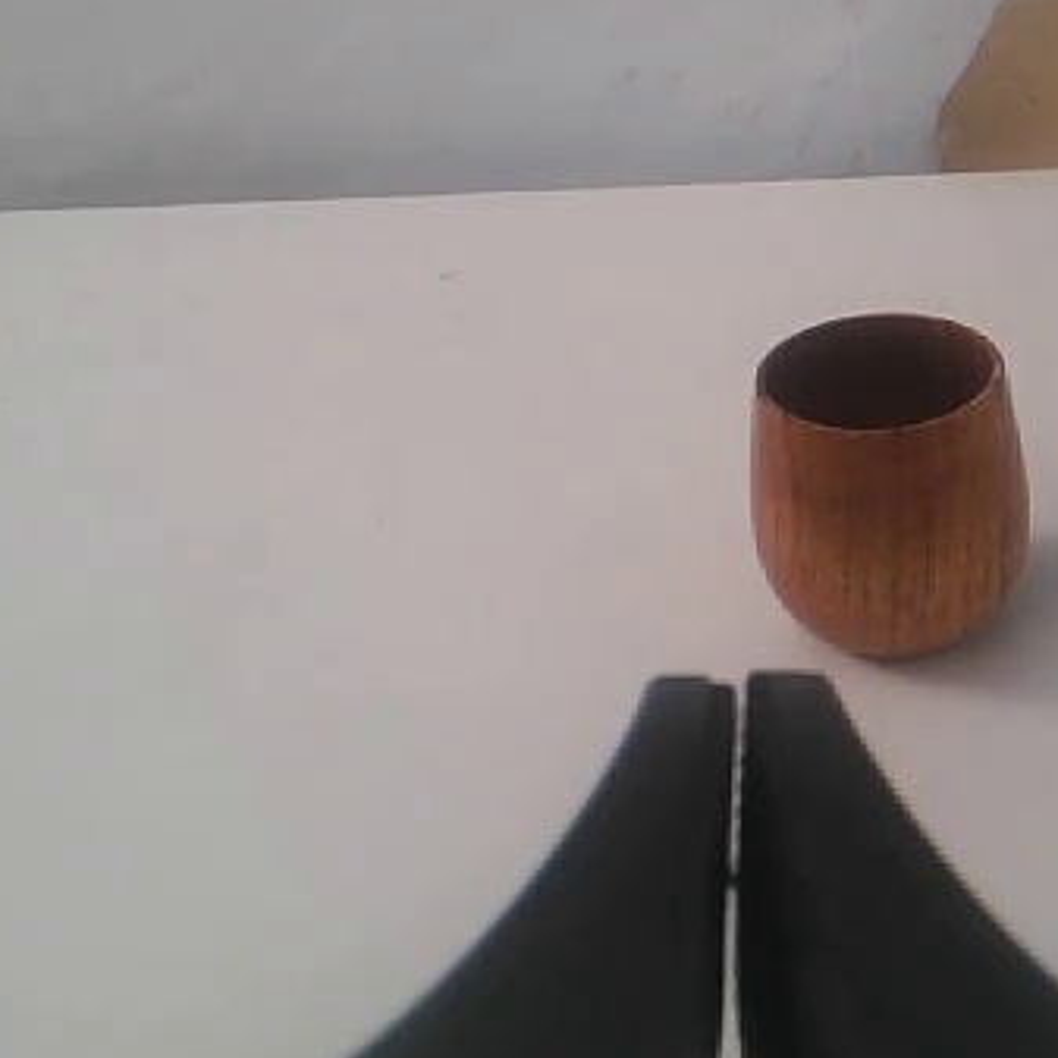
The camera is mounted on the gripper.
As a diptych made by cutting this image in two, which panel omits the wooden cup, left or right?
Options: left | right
left
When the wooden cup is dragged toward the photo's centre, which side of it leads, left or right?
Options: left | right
left
